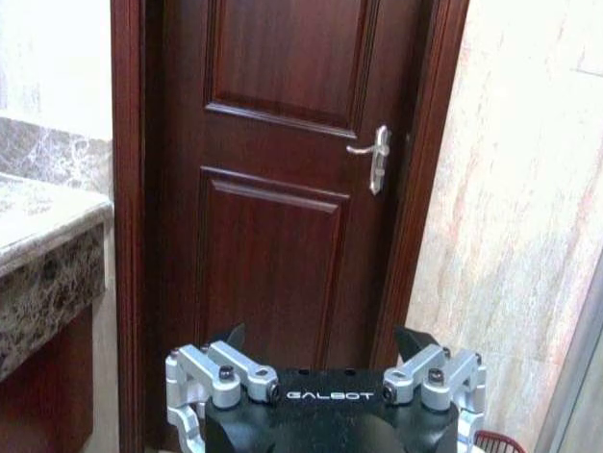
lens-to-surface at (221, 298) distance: 101.9 centimetres
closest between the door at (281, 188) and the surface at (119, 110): the surface at (119, 110)
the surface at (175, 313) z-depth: 102.9 centimetres
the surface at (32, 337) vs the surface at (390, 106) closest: the surface at (32, 337)
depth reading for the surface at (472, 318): 90.0 centimetres
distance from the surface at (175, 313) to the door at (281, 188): 47.4 centimetres
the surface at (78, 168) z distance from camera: 86.0 centimetres
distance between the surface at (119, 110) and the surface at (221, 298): 50.0 centimetres
